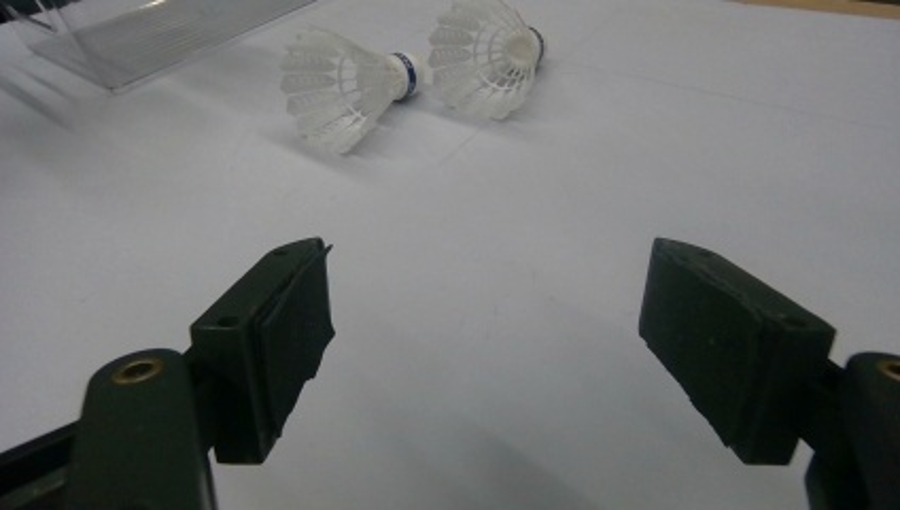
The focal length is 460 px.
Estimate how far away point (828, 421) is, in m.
0.066
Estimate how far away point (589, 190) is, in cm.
20.9
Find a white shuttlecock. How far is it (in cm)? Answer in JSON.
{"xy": [344, 81], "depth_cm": 24.8}
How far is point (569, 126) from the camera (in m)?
0.247
